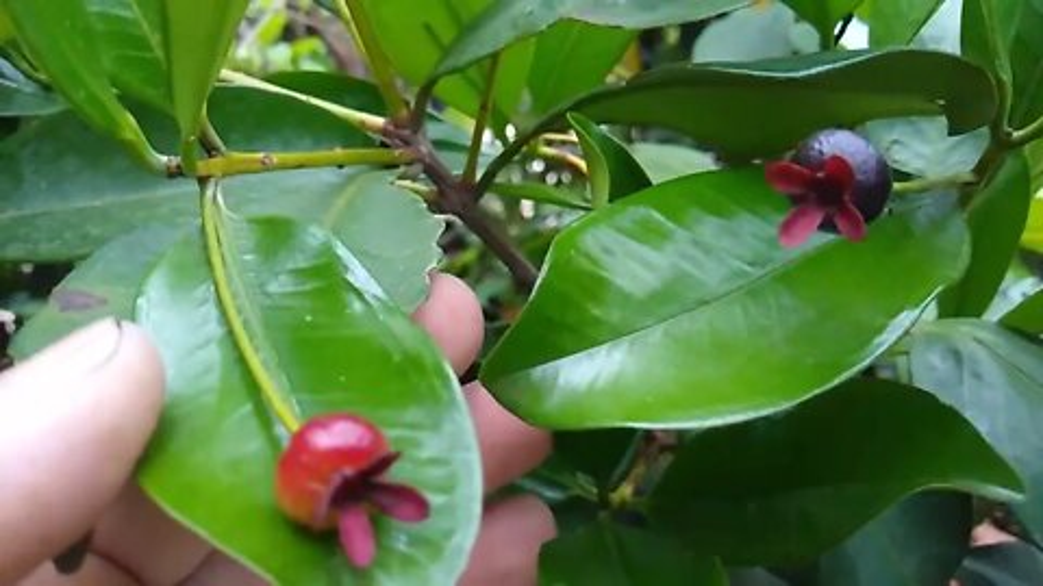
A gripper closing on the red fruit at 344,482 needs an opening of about 1.6cm.
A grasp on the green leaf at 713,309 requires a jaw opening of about 4.0cm.
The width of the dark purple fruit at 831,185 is 1.8cm.
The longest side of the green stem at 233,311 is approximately 4.3cm.
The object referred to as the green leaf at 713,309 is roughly 8.0cm long.
